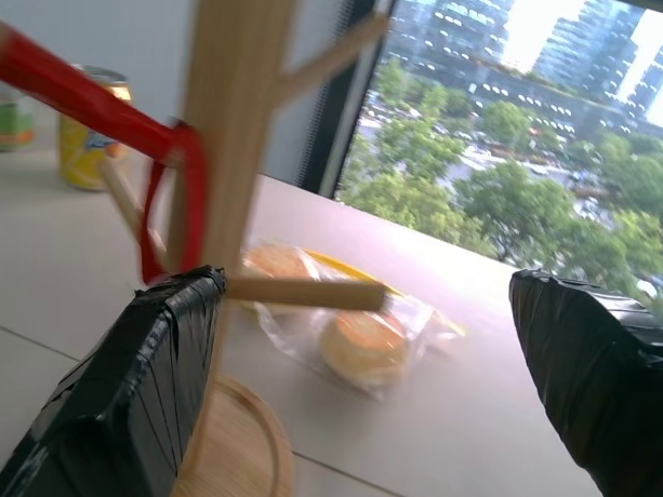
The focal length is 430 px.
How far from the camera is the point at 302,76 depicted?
17.0 cm

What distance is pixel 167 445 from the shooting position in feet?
0.219

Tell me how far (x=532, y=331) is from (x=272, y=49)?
0.384 feet

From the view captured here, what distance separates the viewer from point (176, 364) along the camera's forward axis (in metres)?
0.071

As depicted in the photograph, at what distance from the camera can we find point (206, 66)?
0.136 metres

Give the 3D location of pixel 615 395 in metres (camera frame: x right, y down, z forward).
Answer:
(0.044, 0.023, 0.066)

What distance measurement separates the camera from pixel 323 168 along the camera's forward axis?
2.617 feet

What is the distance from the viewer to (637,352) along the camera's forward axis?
6.4cm

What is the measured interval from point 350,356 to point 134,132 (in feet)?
0.767

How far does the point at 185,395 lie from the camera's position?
2.93 inches

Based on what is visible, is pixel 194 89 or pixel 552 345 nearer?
pixel 552 345

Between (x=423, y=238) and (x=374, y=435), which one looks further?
(x=423, y=238)

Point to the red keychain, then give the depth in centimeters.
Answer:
(186, 192), 14.8 centimeters

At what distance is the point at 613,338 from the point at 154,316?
0.073 meters

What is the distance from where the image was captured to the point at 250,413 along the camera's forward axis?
10.13 inches

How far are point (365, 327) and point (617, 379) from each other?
25.8 centimetres

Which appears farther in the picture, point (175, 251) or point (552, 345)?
point (175, 251)

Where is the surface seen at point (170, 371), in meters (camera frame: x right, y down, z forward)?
(-0.026, 0.020, 0.068)
